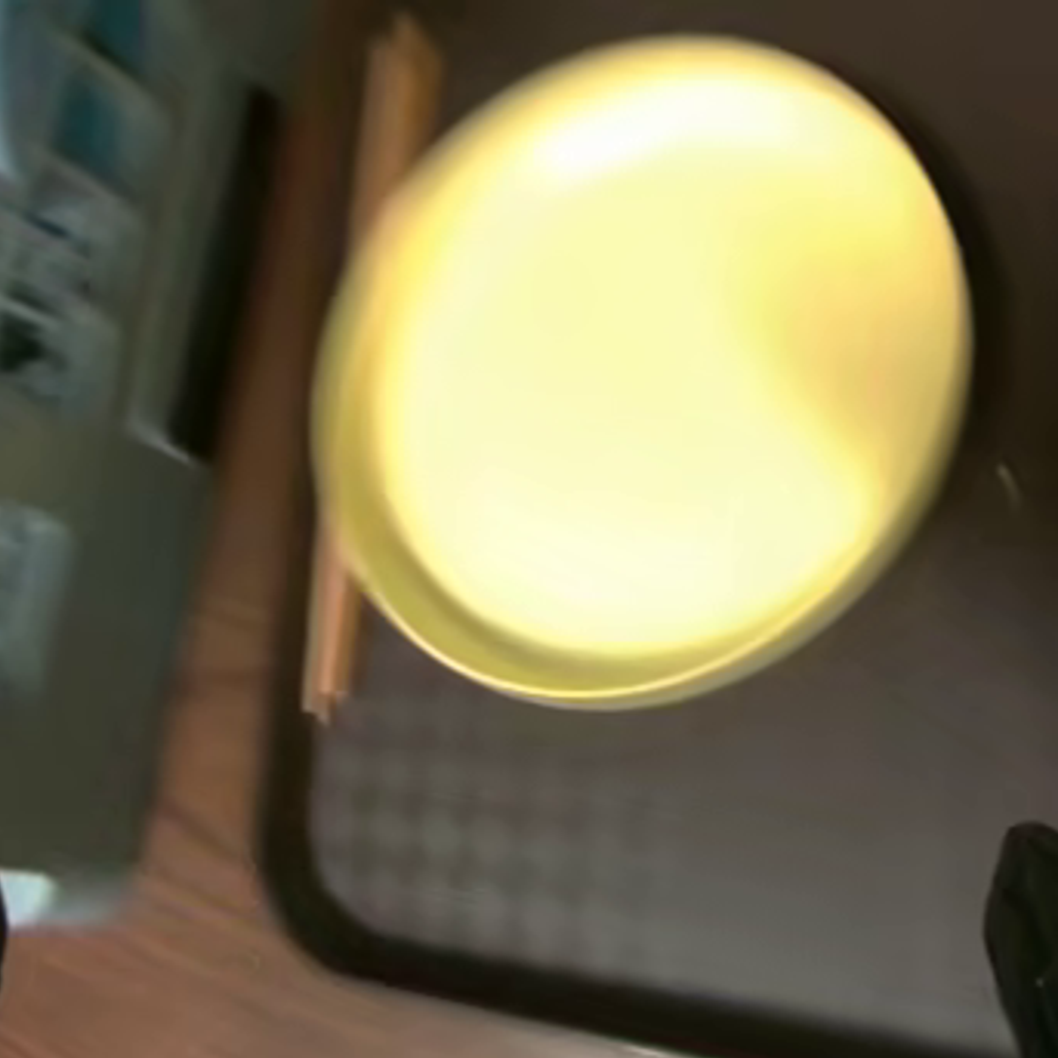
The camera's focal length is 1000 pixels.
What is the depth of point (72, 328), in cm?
32.6
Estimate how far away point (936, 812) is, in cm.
23.0
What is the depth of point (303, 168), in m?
0.387
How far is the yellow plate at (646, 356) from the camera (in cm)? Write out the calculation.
True span ≈ 19.1 cm
Edge pixels: (423, 647), (865, 103)
Span in the image = √((865 - 423)² + (647 - 103)²) = 701 px
Distance from the camera = focal length · true span / span in the image = 1000 · 19.1 / 701 = 27.2 cm
